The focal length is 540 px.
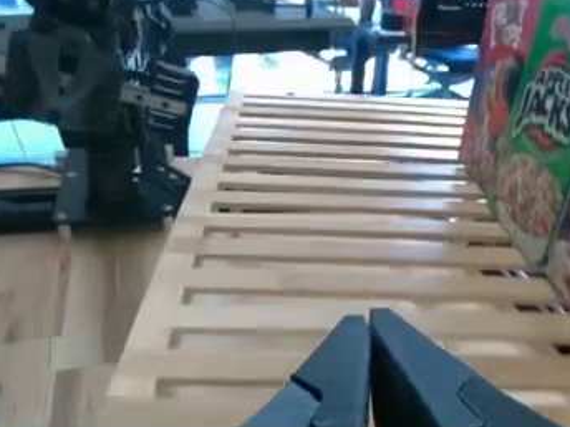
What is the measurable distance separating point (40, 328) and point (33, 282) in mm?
73

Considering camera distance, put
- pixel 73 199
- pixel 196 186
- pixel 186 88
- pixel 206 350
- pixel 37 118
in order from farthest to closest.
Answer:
pixel 73 199
pixel 186 88
pixel 37 118
pixel 196 186
pixel 206 350

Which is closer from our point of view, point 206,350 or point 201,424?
point 201,424

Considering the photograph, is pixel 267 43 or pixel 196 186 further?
pixel 267 43

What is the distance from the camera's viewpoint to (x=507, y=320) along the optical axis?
22.2cm

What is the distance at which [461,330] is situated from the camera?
21.6cm

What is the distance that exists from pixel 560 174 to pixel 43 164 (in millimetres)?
660

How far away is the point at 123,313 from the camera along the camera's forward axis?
1.571 ft

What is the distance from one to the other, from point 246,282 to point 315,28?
89.0 cm

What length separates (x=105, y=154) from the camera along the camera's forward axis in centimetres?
57.9

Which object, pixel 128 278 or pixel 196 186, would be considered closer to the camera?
pixel 196 186

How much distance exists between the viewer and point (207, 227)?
11.26 inches

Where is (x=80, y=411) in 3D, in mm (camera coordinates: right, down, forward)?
(-144, 141, 382)

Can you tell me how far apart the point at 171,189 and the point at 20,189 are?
0.174 metres

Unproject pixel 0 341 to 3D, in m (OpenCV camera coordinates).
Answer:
(-0.229, 0.104, 0.442)

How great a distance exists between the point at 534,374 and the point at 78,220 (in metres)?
0.492

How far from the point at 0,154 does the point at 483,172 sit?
665 mm

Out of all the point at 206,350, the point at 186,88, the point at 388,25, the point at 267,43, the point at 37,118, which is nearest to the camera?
the point at 206,350

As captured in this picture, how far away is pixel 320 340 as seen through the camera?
21.1cm

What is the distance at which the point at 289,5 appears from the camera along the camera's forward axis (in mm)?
1081

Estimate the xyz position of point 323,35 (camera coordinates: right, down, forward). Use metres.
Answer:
(0.078, -0.346, 1.056)

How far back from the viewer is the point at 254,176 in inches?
13.39

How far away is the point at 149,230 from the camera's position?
606 millimetres
